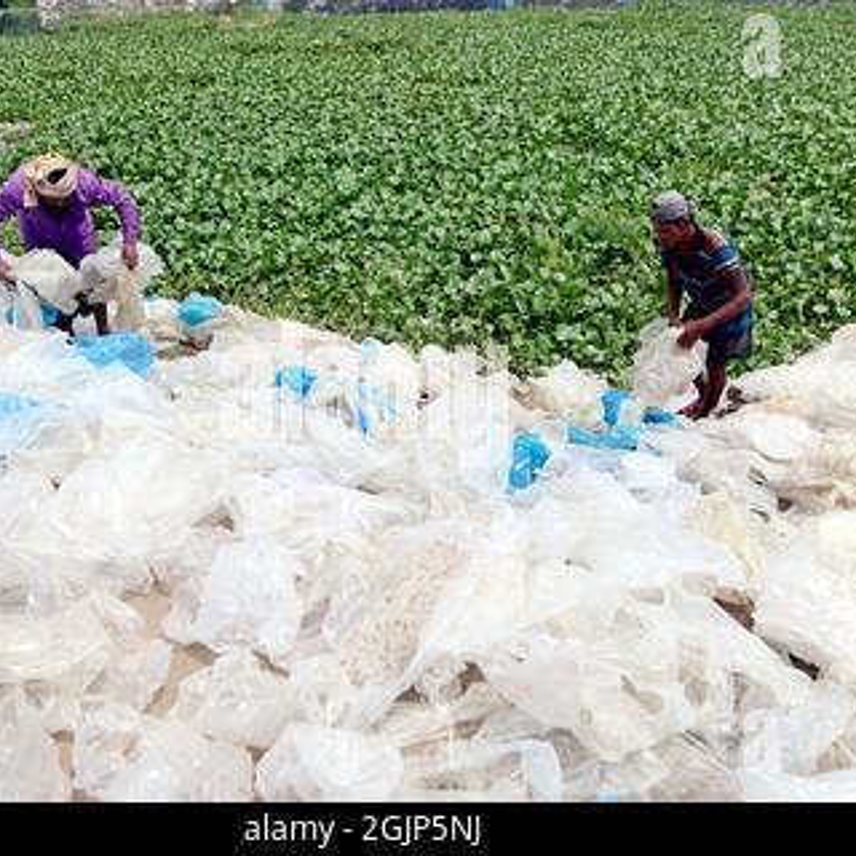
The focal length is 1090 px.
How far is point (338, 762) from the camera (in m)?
2.834
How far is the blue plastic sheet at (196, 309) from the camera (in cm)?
617.6
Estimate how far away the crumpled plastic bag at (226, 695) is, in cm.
316.7
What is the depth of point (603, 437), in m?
4.574
